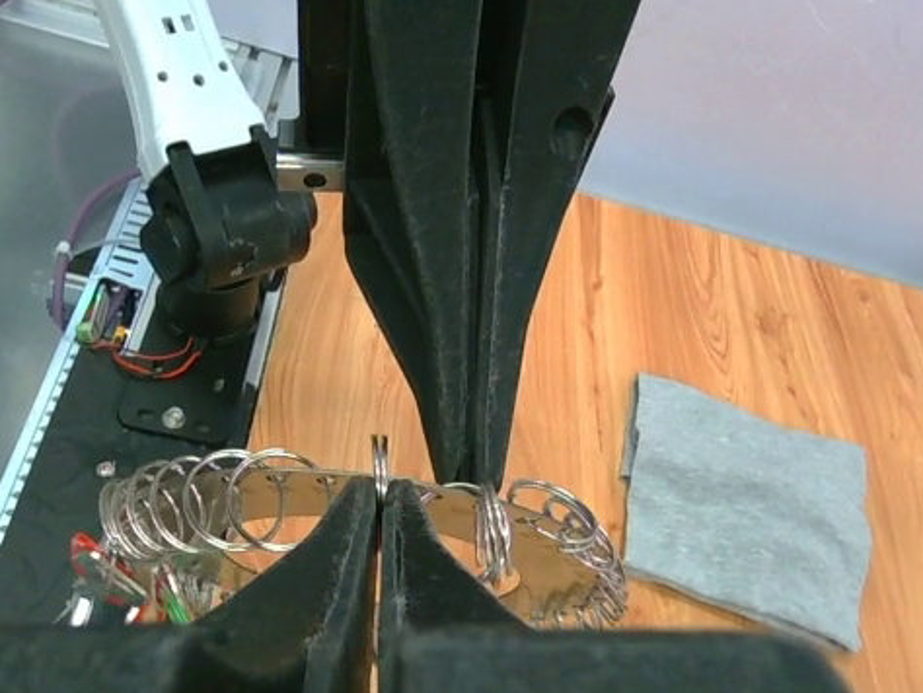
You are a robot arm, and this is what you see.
Q: Confirm or deny: the grey cloth square located at (746, 514) is wider than 39 cm.
A: Nope.
Q: Along the viewing direction, how far away is the grey cloth square located at (746, 514)?
A: I'd estimate 52.3 cm.
